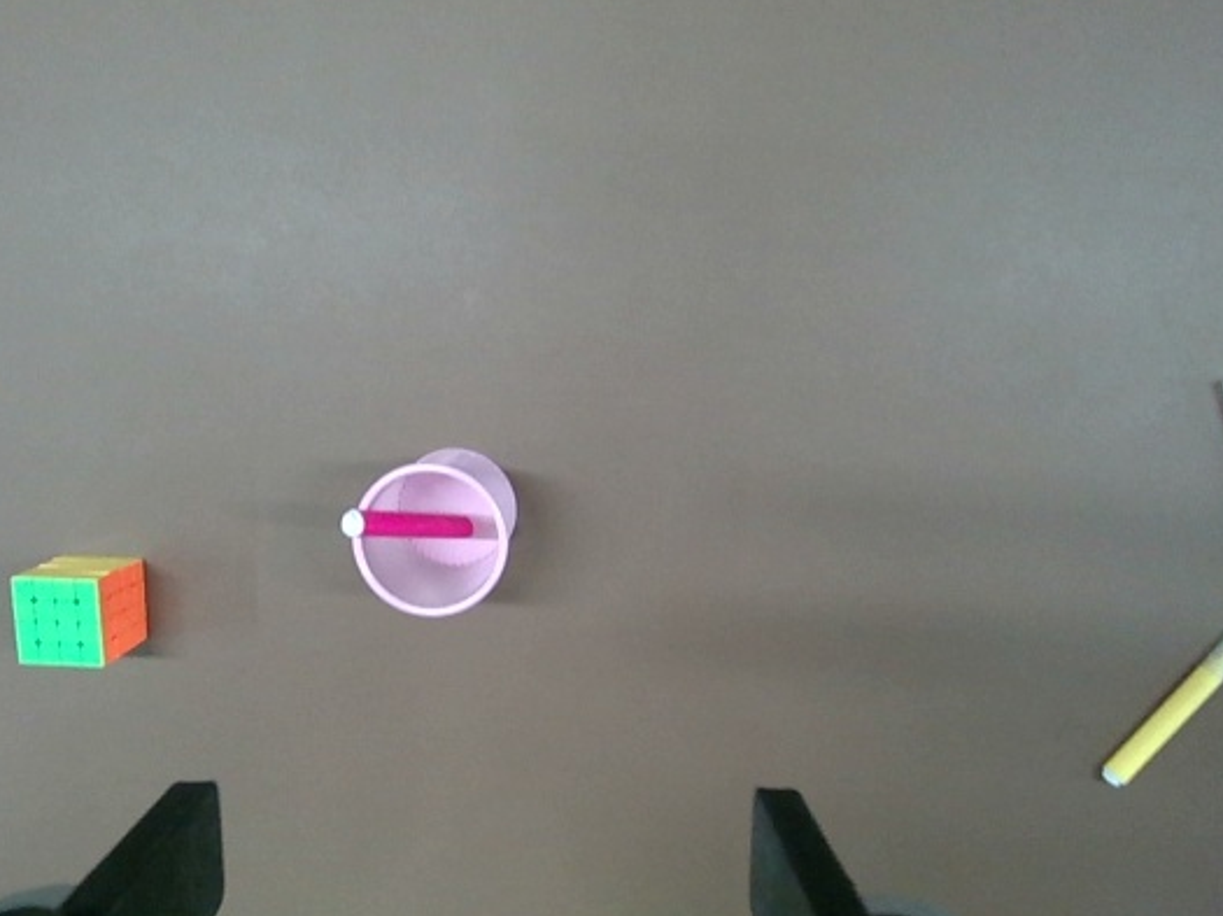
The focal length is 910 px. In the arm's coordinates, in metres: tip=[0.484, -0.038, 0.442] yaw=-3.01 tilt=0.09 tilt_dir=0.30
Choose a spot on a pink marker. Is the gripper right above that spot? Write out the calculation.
Pink marker: at (359, 525)
Spot straight below the gripper: (590, 524)
Gap right in the image ≈ -0.124 m
Gap up in the image ≈ 0.015 m
Image right, in the arm's axes = (cos(yaw), sin(yaw)) = (cos(-3.01), sin(-3.01)) = (-0.991, -0.131)
Image up, in the arm's axes = (-sin(yaw), cos(yaw)) = (0.131, -0.991)
Move = gap right × image right + gap up × image up = -0.124 × (-0.991, -0.131) + 0.015 × (0.131, -0.991) = (0.125, 0.001) m
Goal = tip + move = (0.484, -0.038) + (0.125, 0.001) = (0.609, -0.037) m
Distance to move = √(0.125² + 0.001²) = 0.125 m
Lined up (within 0.02 m)? 0.125 ≥ 0.02, so no
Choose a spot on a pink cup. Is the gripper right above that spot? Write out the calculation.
Pink cup: at (422, 574)
Spot straight below the gripper: (590, 524)
Gap right in the image ≈ -0.106 m
Gap up in the image ≈ -0.026 m
Image right, in the arm's axes = (cos(yaw), sin(yaw)) = (cos(-3.01), sin(-3.01)) = (-0.991, -0.131)
Image up, in the arm's axes = (-sin(yaw), cos(yaw)) = (0.131, -0.991)
Move = gap right × image right + gap up × image up = -0.106 × (-0.991, -0.131) + (-0.026) × (0.131, -0.991) = (0.102, 0.040) m
Goal = tip + move = (0.484, -0.038) + (0.102, 0.040) = (0.586, 0.002) m
Distance to move = √(0.102² + 0.040²) = 0.110 m
Lined up (within 0.02 m)? 0.110 ≥ 0.02, so no
